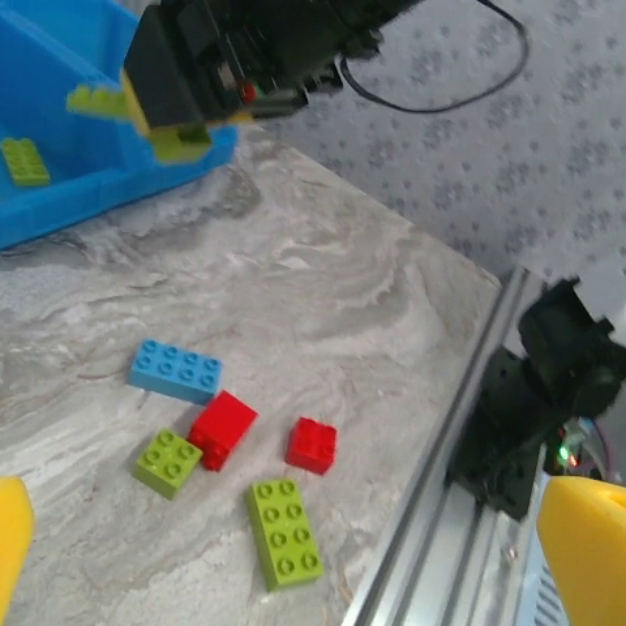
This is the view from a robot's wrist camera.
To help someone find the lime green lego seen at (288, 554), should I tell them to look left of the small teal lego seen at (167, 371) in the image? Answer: no
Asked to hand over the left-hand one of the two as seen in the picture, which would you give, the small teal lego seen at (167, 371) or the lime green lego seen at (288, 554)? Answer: the small teal lego
